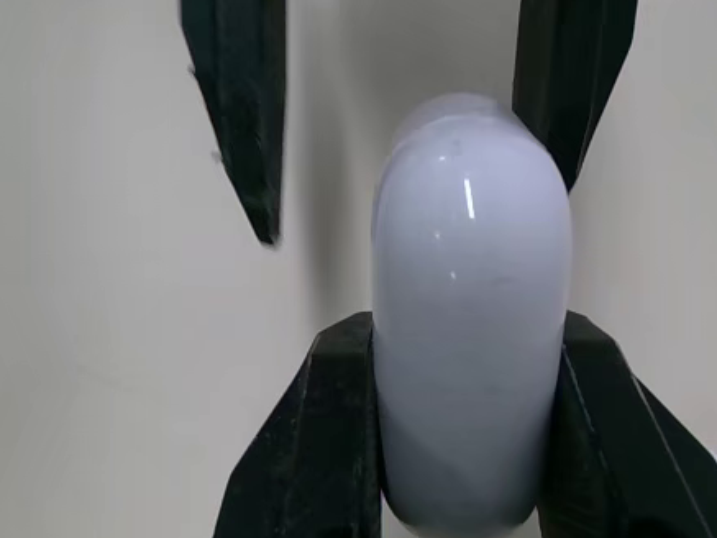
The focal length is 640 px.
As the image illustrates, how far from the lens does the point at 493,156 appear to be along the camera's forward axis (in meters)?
0.07

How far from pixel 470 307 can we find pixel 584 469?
19mm

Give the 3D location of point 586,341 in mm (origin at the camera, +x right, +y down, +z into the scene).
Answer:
(27, 9, 73)

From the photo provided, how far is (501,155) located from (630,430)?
3.1 centimetres

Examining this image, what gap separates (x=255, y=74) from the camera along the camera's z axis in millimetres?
101

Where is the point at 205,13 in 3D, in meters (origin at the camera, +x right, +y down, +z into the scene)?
(-0.023, -0.039, 0.098)

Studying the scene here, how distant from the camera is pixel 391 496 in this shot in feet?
0.24

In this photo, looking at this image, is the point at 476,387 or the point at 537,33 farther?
the point at 537,33

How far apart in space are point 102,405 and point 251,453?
114 millimetres

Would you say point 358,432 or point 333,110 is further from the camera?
point 333,110

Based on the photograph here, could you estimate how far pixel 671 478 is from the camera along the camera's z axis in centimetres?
5.9

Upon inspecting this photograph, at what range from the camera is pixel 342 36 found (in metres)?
0.19

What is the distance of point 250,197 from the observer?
0.11 m

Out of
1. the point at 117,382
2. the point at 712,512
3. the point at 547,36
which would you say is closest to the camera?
the point at 712,512

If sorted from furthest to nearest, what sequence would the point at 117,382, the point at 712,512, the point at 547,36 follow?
the point at 117,382 > the point at 547,36 > the point at 712,512

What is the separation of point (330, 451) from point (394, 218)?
24mm

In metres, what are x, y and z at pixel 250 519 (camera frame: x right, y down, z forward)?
(-0.010, 0.024, 0.061)

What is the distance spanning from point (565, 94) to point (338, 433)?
6.8cm

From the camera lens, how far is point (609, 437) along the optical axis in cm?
6.1

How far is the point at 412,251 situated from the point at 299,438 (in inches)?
0.85

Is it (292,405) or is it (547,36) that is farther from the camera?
(547,36)

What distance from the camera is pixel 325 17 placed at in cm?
18.9

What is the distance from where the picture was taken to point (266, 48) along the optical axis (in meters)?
0.10
